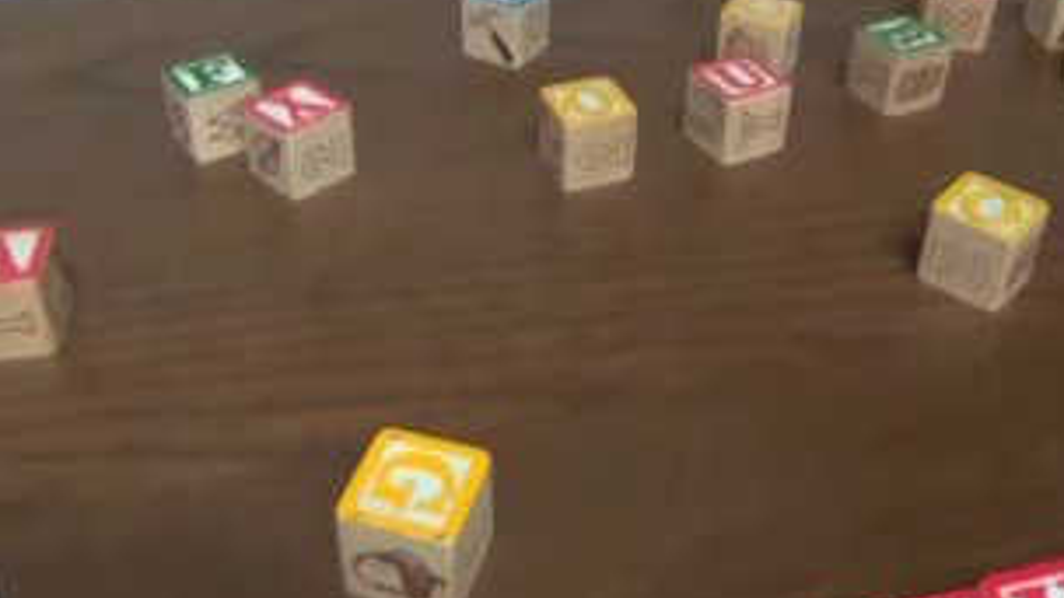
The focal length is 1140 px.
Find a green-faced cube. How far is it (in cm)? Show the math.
Position in the image: (211, 85)
Endpoints: (203, 61), (227, 156)
Size in pixels = √((227 - 203)² + (156 - 61)²) = 98 px
Physical size ≈ 3.8 cm
Depth = focal length · physical size / size in pixels = 1140 · 3.8 / 98 = 44.2 cm
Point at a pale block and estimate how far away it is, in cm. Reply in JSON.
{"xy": [1, 285], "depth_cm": 34.0}
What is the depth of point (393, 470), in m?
0.281
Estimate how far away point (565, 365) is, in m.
0.356
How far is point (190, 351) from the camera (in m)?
0.361
